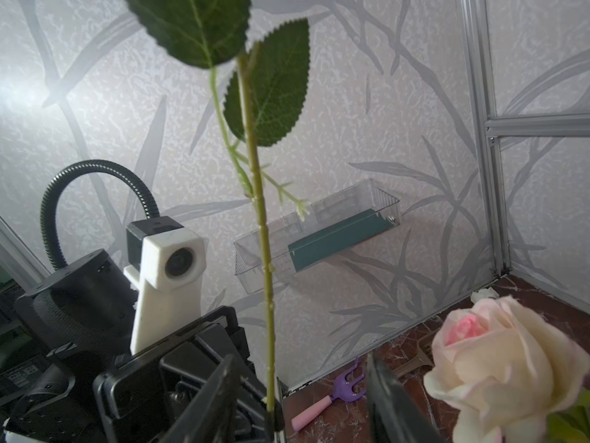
Depth check: is the point at column 150, row 310 in front of the cream rose at pixel column 501, row 368 from the camera's point of view? Return JSON. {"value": false}
Please determine whether the point at column 47, row 411 is closer to the camera than the point at column 142, row 177. Return JSON. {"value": true}
Which is at a greater distance from the camera, the point at column 441, row 59 or the point at column 412, row 320? Return JSON. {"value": "point at column 412, row 320"}
Between the point at column 47, row 411 and the cream rose at pixel column 501, row 368, how far is it? Measure in inches. Return JSON. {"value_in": 12.9}
Find the distance between the point at column 69, row 22 and the camera. Measure in inches. Return JSON. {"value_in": 16.6}
Is the point at column 538, row 36 less than 10 in from the camera? Return JSON. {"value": false}
How far apart are the point at column 441, row 59 and the point at column 412, row 320 in real space, point to point? Measure in inches. Return JSON. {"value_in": 25.6}
